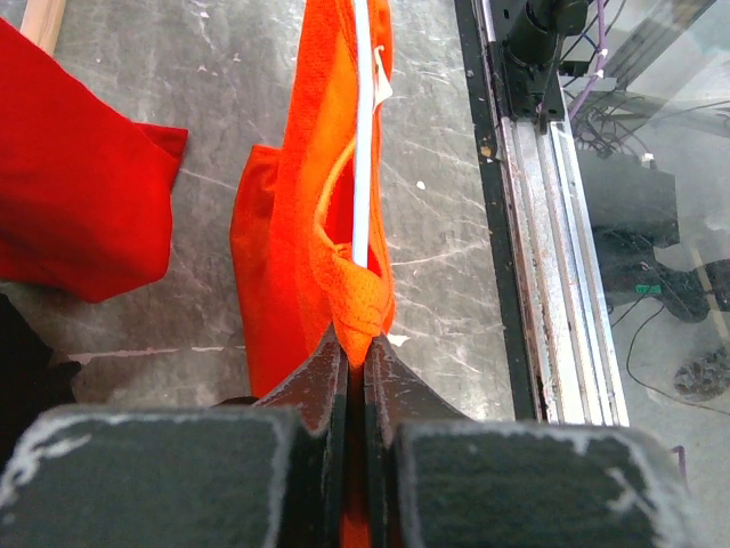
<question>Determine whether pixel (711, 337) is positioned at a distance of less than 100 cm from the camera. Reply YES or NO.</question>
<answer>YES</answer>
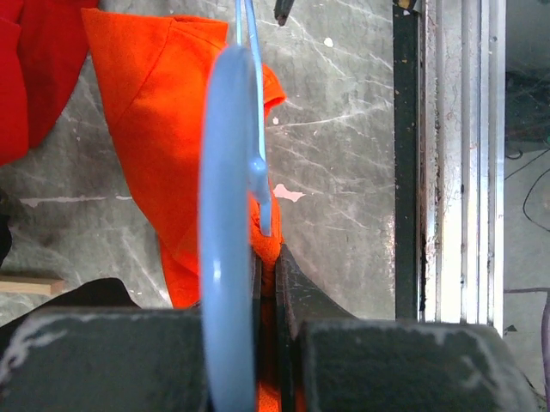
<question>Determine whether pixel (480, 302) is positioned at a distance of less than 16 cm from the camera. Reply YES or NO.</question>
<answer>NO</answer>
